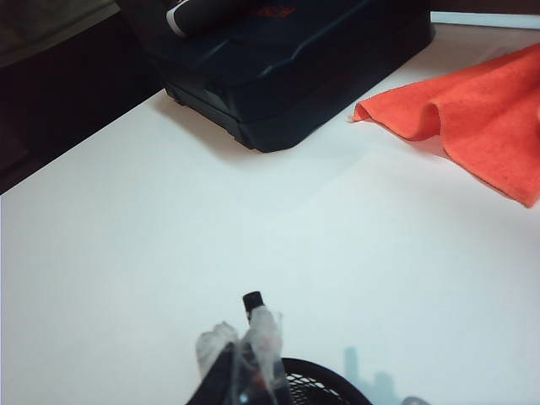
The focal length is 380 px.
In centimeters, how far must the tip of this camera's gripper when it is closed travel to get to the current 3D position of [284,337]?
17.7

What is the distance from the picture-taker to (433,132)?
344mm

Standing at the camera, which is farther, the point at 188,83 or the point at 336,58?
the point at 188,83

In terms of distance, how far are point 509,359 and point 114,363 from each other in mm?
274

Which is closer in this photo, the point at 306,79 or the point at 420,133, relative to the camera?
the point at 420,133

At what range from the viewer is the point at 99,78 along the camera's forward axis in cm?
103.1

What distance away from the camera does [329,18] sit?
0.40 meters

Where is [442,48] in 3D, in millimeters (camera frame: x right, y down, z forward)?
(195, -178, 450)

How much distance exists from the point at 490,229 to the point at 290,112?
218mm

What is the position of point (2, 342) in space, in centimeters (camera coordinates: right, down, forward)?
(-26.7, 13.9, 37.4)

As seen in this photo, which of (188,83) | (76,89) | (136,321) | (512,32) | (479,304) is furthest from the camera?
(76,89)

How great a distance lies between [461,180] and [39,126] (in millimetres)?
1025

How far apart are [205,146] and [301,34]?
18.7 centimetres

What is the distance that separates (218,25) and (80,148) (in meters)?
0.33

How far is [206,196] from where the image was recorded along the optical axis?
421 millimetres

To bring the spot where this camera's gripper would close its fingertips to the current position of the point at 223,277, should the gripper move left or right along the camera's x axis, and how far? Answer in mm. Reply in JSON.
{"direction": "left", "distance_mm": 35}

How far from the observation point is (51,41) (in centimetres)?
93.5

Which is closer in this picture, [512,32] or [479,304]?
[479,304]

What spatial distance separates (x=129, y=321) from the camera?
0.33 m

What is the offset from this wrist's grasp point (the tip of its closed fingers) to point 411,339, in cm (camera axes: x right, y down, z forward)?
(9.1, 4.6, 13.5)

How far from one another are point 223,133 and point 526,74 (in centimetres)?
33.7

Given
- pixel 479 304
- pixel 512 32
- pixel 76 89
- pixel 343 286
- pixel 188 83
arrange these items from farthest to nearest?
pixel 76 89 > pixel 188 83 > pixel 512 32 > pixel 343 286 > pixel 479 304

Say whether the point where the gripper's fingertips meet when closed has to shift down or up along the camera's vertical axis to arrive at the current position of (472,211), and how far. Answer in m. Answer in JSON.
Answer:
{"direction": "up", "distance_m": 0.030}

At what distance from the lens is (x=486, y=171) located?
0.29 metres

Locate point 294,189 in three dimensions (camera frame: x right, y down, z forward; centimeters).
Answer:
(1.9, -1.1, 37.1)

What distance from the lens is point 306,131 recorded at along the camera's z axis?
1.378 ft

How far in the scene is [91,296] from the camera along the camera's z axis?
373 millimetres
